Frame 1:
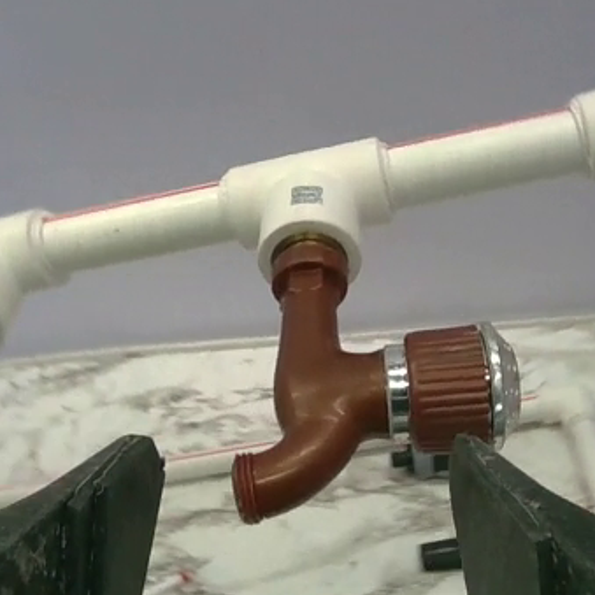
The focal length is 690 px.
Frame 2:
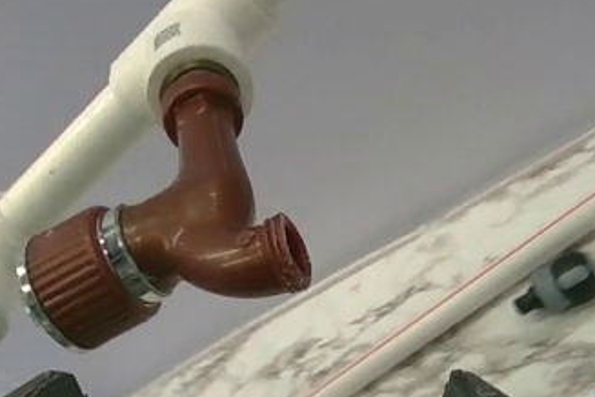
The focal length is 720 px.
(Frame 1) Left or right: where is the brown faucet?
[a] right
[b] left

a

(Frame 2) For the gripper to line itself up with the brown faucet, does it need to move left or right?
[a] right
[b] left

b

